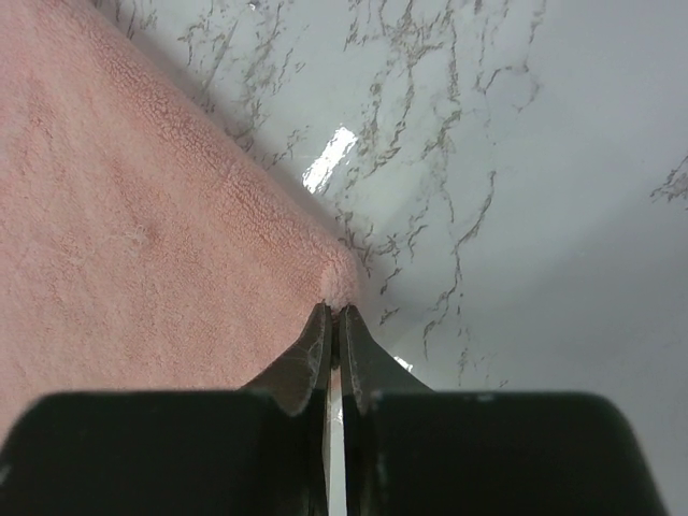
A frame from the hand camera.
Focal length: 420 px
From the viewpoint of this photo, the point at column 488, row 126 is 5.3 in away.
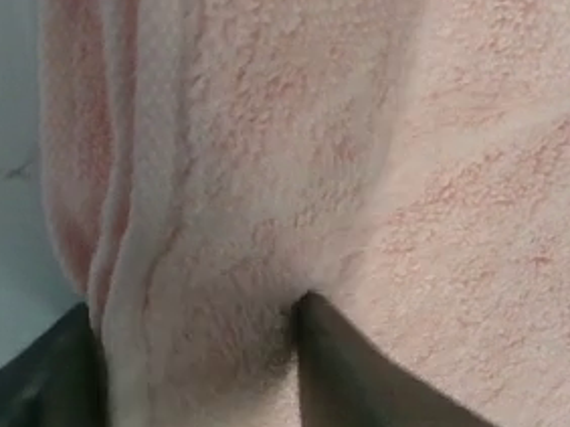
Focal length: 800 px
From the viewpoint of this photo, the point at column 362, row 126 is 4.8 in away.
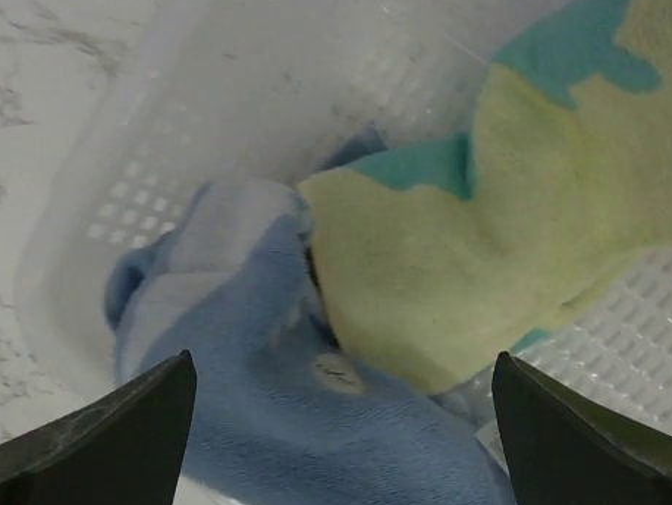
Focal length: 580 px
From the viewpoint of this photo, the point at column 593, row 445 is 3.4 in away.
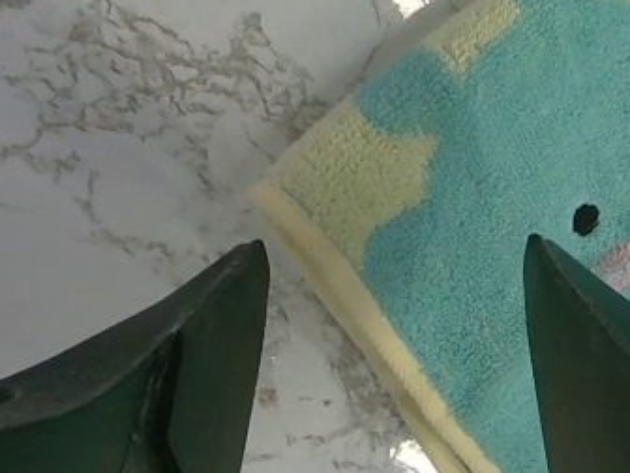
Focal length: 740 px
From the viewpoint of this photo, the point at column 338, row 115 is 6.1 in away.
